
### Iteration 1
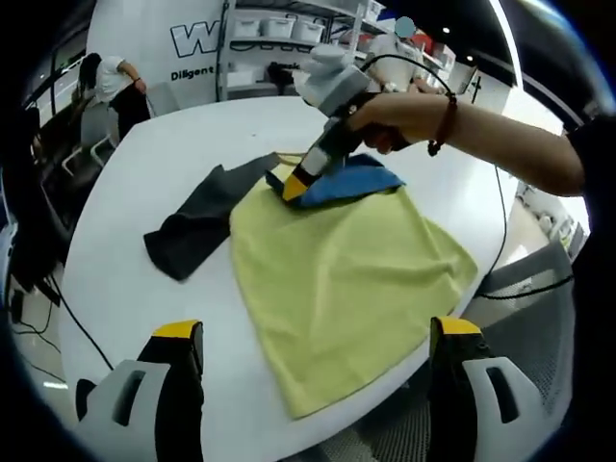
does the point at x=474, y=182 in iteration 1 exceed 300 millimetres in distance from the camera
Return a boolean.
true

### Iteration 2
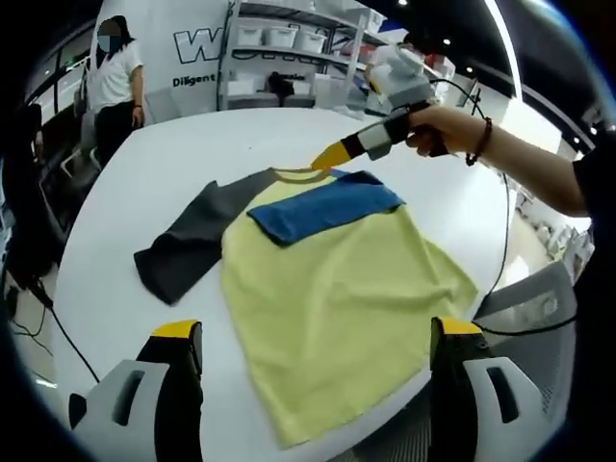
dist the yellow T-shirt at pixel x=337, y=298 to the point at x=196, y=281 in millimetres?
168 millimetres
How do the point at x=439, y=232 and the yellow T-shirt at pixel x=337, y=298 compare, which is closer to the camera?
the yellow T-shirt at pixel x=337, y=298
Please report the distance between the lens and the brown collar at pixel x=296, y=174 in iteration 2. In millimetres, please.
419 millimetres
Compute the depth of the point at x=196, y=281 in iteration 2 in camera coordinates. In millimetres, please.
210 millimetres

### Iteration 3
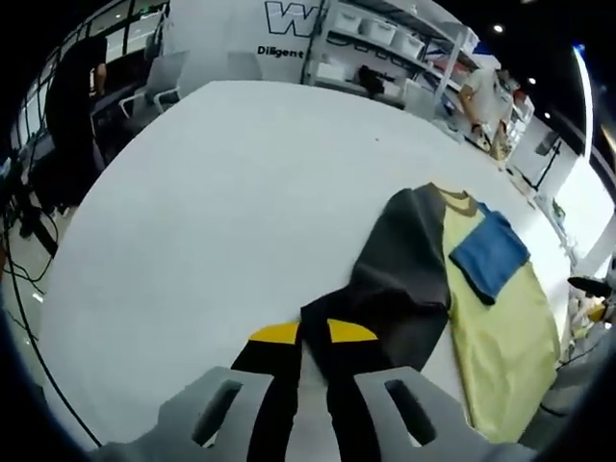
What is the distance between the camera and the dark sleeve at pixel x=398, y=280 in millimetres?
149 millimetres
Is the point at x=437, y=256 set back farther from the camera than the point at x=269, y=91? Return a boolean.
false

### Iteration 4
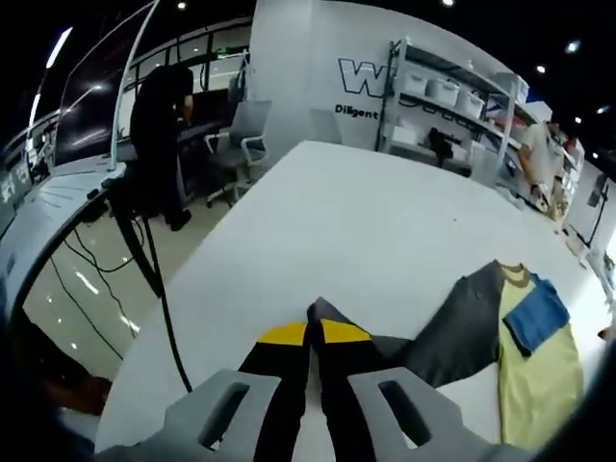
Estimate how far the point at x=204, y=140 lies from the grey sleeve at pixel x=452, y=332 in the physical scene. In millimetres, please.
2128 millimetres
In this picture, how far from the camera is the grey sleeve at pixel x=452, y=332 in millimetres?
175 millimetres
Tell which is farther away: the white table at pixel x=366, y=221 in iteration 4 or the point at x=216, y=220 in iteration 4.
the point at x=216, y=220 in iteration 4
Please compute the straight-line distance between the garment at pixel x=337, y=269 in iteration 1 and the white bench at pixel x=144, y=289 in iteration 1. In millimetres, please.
245 millimetres

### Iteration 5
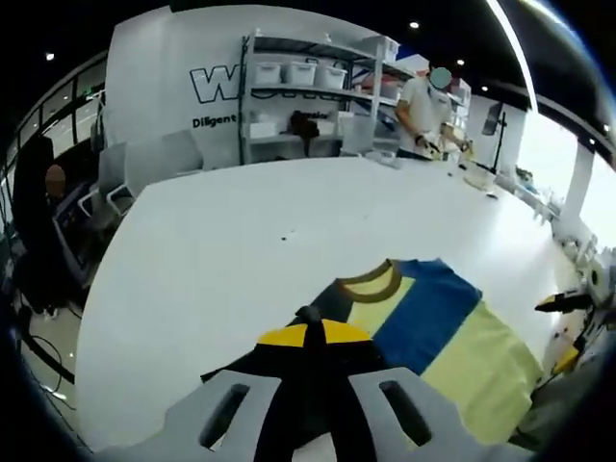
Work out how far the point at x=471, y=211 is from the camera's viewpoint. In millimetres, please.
644 millimetres
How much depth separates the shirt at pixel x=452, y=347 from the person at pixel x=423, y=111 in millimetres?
929 millimetres
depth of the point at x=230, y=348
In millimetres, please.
220 millimetres
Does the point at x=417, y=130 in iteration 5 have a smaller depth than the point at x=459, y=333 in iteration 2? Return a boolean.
false
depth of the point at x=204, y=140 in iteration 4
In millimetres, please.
1623 millimetres
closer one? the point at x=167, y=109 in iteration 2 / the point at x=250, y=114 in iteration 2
the point at x=250, y=114 in iteration 2
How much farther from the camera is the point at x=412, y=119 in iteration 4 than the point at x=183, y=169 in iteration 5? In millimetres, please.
668 millimetres
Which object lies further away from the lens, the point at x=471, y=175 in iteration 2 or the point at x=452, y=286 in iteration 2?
the point at x=471, y=175 in iteration 2
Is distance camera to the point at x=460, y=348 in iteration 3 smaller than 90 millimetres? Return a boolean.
false
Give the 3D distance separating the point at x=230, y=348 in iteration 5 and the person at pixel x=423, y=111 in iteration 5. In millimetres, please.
1661 millimetres
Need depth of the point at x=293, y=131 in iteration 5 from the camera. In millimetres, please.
2116 millimetres
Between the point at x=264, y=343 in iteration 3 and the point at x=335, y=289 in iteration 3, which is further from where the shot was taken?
the point at x=335, y=289 in iteration 3
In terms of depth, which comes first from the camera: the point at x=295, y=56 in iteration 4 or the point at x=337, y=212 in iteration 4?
the point at x=337, y=212 in iteration 4
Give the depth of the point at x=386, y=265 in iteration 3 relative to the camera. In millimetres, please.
161 millimetres
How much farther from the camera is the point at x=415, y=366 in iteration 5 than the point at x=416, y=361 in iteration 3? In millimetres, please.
89 millimetres
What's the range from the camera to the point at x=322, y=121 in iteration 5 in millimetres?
2141 millimetres
